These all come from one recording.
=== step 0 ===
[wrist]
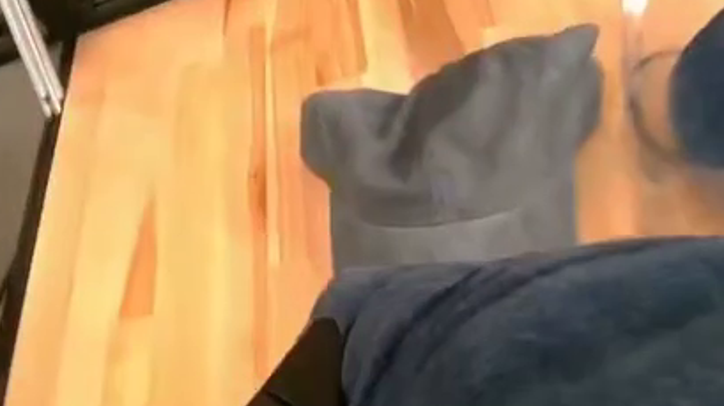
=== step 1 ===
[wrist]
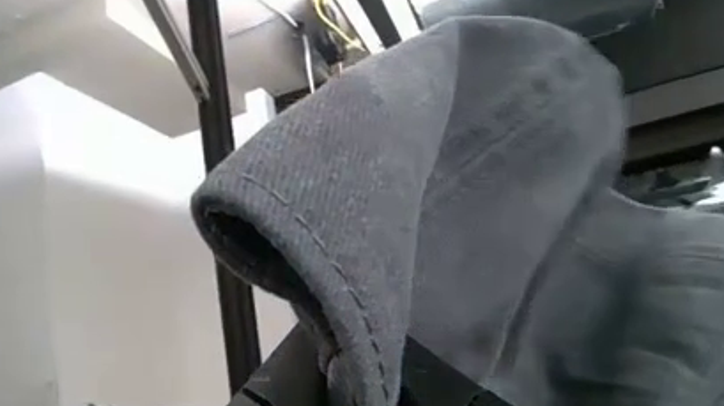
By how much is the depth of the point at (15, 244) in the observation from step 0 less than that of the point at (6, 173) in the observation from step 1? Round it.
246cm

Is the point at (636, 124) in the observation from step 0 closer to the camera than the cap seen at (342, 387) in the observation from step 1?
no

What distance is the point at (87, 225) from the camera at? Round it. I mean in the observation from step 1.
about 306cm

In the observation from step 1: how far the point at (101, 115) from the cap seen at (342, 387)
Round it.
about 372cm

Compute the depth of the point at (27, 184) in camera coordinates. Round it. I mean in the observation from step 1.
about 291cm

